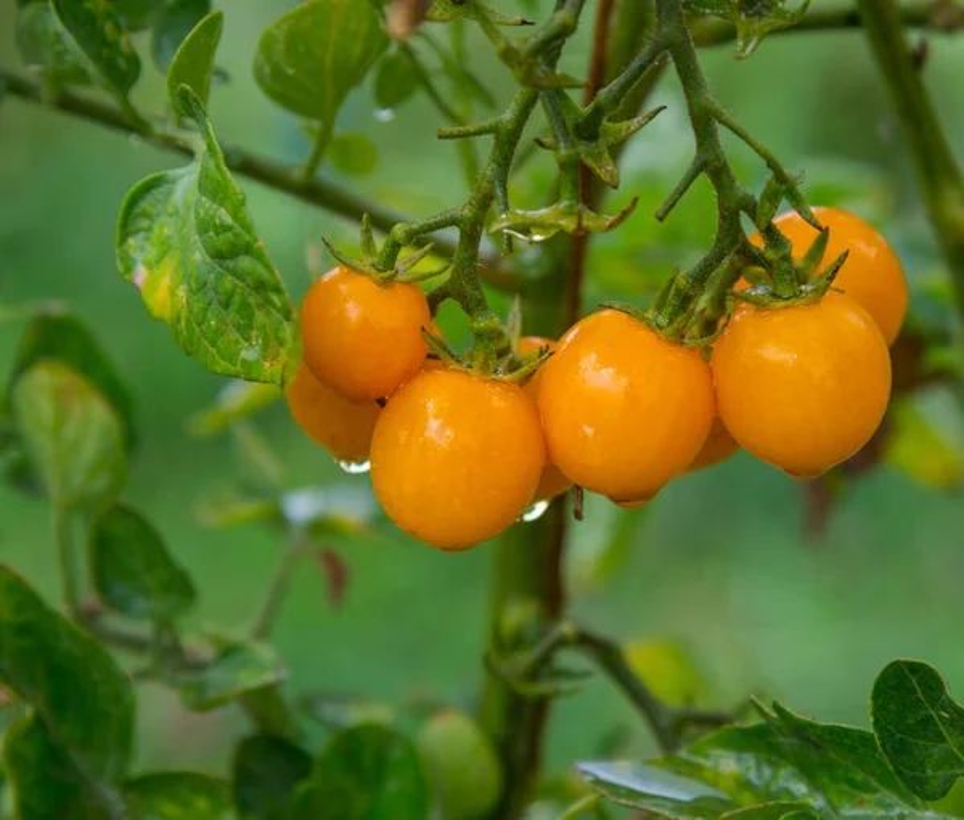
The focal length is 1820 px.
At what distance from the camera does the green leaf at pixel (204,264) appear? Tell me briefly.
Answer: 289mm from the camera.
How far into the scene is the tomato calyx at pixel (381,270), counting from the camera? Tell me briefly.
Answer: Depth: 304mm.
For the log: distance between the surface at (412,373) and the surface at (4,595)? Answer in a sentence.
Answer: The distance is about 98mm.
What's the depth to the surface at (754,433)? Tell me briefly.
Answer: Depth: 292mm.
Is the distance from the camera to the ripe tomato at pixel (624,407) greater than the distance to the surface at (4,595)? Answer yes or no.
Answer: No
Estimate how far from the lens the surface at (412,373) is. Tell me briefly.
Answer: 307mm or so.
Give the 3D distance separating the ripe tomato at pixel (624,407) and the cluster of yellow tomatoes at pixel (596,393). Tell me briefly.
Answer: Best guess: 5mm.
